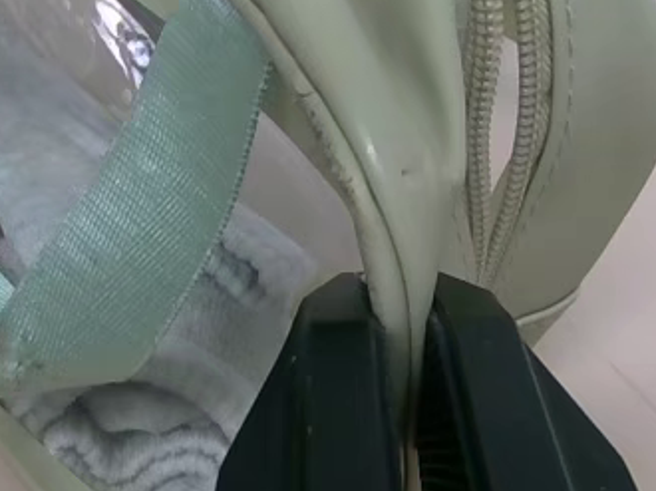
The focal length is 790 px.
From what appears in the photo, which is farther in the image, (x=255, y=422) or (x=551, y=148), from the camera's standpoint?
(x=551, y=148)

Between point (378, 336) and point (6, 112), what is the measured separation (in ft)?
0.489

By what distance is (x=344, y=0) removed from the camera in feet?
0.294

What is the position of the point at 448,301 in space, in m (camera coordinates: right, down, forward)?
(0.012, 0.006, 0.081)

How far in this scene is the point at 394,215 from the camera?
8.1 cm

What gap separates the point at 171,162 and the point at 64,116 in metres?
0.106

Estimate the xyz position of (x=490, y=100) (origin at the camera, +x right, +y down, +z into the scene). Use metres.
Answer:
(0.020, -0.018, 0.098)

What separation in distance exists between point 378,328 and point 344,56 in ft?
0.098

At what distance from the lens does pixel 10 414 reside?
186 millimetres

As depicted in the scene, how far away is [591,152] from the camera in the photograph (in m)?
0.115

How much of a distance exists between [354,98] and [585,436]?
0.132 feet

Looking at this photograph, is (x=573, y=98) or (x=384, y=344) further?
(x=573, y=98)

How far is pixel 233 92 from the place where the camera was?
9.5cm

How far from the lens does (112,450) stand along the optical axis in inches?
6.92

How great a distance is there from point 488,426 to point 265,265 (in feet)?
0.434

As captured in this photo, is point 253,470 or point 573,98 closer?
point 253,470

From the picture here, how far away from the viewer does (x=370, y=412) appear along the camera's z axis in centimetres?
6.7

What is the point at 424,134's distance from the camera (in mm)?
89

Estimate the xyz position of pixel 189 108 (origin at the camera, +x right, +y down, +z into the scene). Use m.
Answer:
(-0.017, -0.017, 0.098)

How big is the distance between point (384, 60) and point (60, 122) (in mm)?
124

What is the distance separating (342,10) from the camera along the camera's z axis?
3.45 inches
